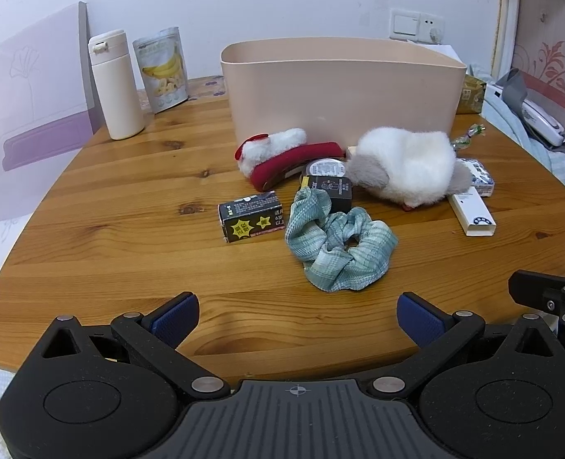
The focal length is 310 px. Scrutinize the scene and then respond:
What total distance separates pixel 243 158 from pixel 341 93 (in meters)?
0.116

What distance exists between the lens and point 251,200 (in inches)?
9.95

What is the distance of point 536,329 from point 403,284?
0.143m

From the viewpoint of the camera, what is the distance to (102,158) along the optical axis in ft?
1.304

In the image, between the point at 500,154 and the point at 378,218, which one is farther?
the point at 500,154

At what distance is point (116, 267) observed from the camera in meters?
0.236

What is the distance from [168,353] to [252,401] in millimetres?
31

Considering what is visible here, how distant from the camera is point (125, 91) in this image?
39.5 cm

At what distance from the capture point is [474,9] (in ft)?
1.940

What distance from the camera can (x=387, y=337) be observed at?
7.03 inches

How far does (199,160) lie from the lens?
1.186 feet

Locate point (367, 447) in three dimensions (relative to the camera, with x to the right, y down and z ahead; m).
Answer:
(0.014, 0.038, 0.043)

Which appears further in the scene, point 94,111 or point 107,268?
point 94,111

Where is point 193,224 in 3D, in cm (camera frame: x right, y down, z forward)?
(-8.1, -0.4, 27.2)

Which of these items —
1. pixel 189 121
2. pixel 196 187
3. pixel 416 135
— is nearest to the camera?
pixel 416 135

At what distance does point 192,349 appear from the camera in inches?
7.10

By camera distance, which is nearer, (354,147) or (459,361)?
(459,361)

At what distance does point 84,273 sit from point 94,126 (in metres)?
0.573

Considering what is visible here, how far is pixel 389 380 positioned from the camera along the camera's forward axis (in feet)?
0.202

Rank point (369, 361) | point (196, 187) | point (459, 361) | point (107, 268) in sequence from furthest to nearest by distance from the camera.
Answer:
point (196, 187), point (107, 268), point (369, 361), point (459, 361)

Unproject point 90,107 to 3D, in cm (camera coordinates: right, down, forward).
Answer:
(-47.6, -29.2, 60.4)

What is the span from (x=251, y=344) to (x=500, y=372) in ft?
0.497

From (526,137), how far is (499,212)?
16.19 inches
